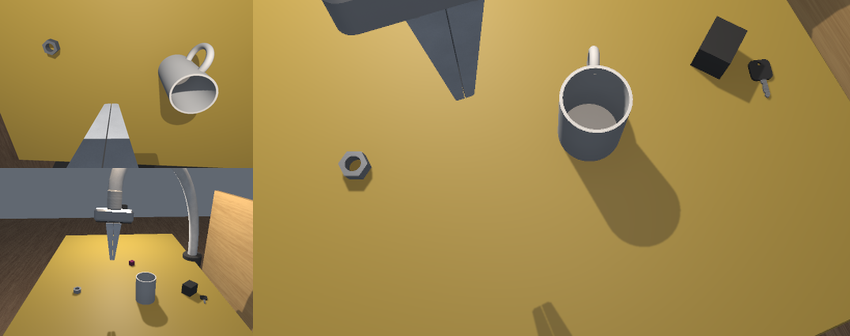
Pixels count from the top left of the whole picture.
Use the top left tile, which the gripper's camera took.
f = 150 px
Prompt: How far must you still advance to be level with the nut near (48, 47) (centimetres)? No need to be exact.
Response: approx. 14 cm

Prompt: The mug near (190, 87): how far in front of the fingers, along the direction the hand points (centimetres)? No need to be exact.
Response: approx. 11 cm

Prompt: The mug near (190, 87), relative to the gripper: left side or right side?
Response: right

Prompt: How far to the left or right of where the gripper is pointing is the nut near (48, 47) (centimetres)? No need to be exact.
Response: left 13 cm

